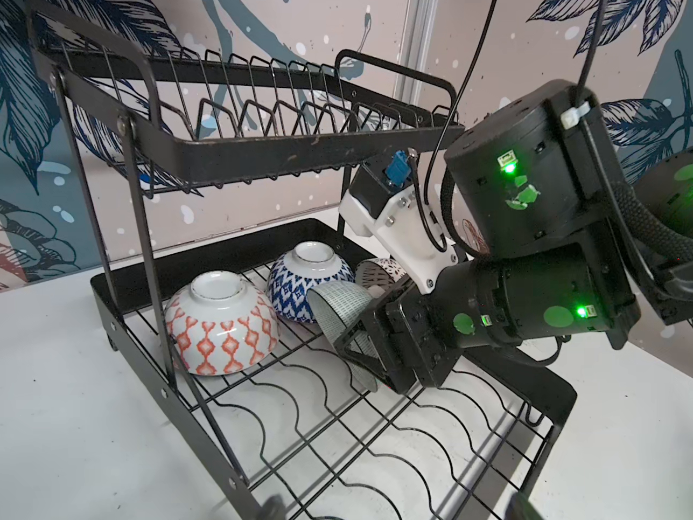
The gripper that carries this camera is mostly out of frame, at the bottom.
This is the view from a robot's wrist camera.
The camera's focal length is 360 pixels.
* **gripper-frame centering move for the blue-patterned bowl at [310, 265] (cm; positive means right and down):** (-9.4, 6.5)
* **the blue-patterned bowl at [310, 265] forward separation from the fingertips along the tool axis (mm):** 327
